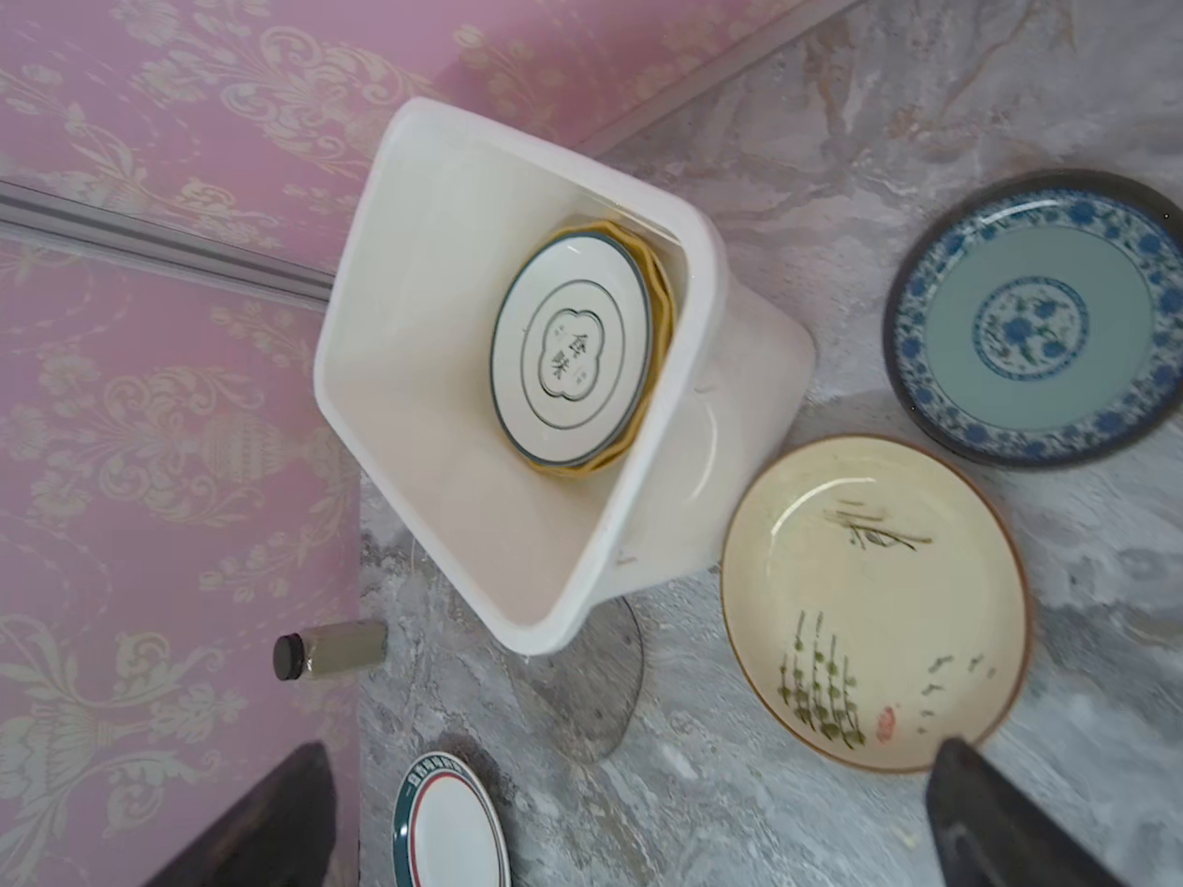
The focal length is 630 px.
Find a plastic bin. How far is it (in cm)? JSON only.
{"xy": [537, 543], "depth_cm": 42.7}
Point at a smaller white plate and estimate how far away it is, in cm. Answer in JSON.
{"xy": [575, 317], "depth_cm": 52.4}
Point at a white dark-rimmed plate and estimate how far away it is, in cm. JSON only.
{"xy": [449, 850], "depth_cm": 61.4}
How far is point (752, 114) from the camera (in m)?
0.48
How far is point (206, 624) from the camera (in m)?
0.71
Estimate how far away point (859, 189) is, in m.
0.42
